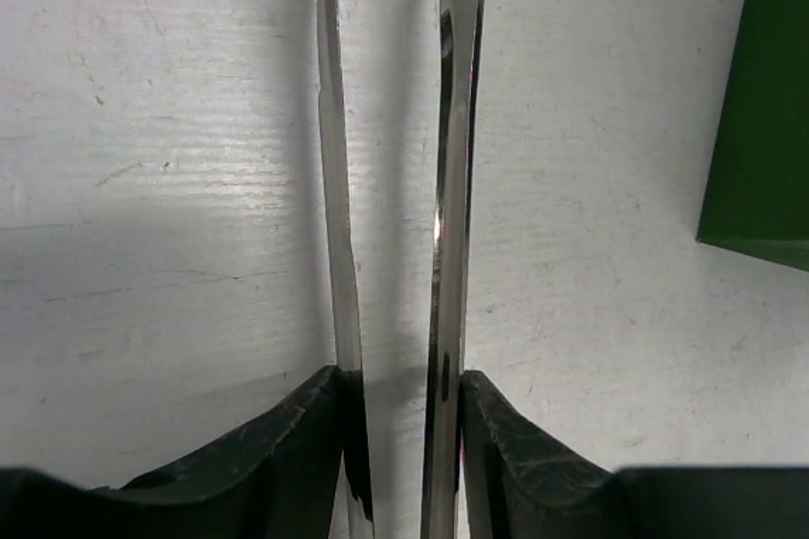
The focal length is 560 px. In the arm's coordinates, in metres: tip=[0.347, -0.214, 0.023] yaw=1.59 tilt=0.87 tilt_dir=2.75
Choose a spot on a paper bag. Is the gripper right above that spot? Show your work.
Paper bag: at (806, 129)
Spot straight below the gripper: (386, 374)
Offset right in the image ≈ 0.124 m
Offset up in the image ≈ 0.072 m
Image right, in the arm's axes = (cos(yaw), sin(yaw)) = (cos(1.59), sin(1.59)) = (-0.019, 1.000)
Image up, in the arm's axes = (-sin(yaw), cos(yaw)) = (-1.000, -0.019)
Move = offset right × image right + offset up × image up = 0.124 × (-0.019, 1.000) + 0.072 × (-1.000, -0.019) = (-0.074, 0.123) m
Target = tip + move = (0.347, -0.214) + (-0.074, 0.123) = (0.273, -0.091) m
Length of the move = √((-0.074)² + 0.123²) = 0.144 m
Lined up (within 0.02 m)? 0.144 ≥ 0.02, so no
